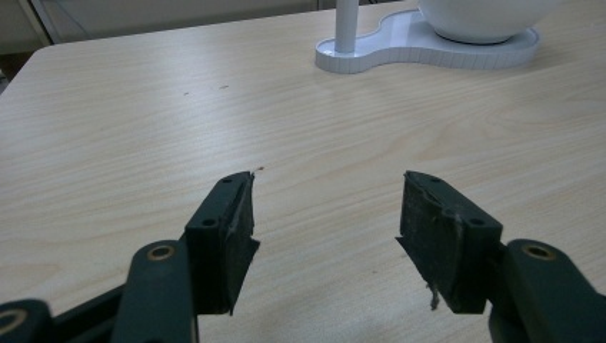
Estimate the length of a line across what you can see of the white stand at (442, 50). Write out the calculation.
True size ≈ 18.4 cm
Endpoints: (336, 35), (523, 63)
Size in the image = √((523 − 336)² + (63 − 35)²) = 189 px
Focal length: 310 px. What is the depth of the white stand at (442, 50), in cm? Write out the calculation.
Distance = focal length × true size / size in the image = 310 × 18.4 / 189 = 30.2 cm
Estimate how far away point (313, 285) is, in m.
0.132
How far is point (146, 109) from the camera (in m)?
0.248
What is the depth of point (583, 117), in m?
0.231
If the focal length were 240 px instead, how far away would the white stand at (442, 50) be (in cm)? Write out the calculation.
Distance = focal length × true size / size in the image = 240 × 18.4 / 189 = 23.4 cm
